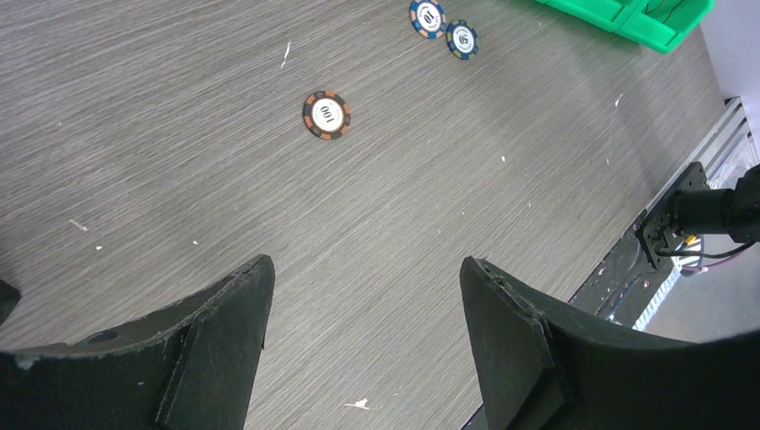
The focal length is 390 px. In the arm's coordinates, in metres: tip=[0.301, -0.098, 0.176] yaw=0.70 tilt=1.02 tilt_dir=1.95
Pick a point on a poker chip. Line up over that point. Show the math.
Poker chip: at (325, 107)
Where the gripper would land: (276, 252)
Gap right in the image ≈ 0.037 m
Gap up in the image ≈ 0.118 m
Image right, in the arm's axes = (cos(yaw), sin(yaw)) = (cos(0.70), sin(0.70)) = (0.765, 0.644)
Image up, in the arm's axes = (-sin(yaw), cos(yaw)) = (-0.644, 0.765)
Move = gap right × image right + gap up × image up = 0.037 × (0.765, 0.644) + 0.118 × (-0.644, 0.765) = (-0.048, 0.114) m
New position = tip + move = (0.301, -0.098) + (-0.048, 0.114) = (0.253, 0.016) m
Distance to move = √((-0.048)² + 0.114²) = 0.124 m
Lined up before the move (within 0.02 m)? 0.124 ≥ 0.02, so no
